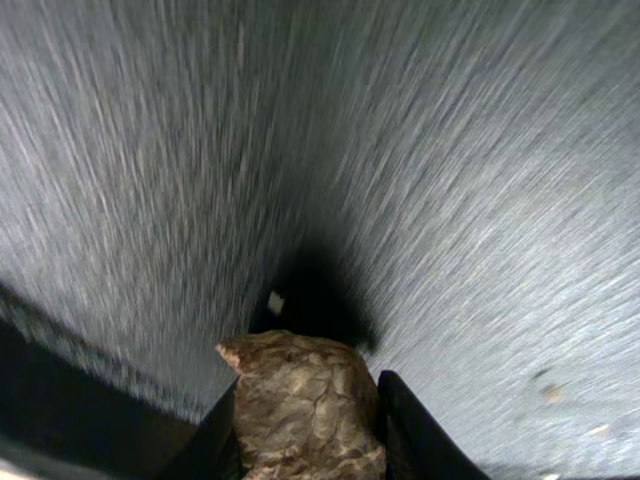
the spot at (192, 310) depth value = 88mm
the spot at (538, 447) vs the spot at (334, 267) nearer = the spot at (334, 267)
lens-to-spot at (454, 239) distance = 77mm
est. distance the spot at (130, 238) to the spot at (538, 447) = 129mm
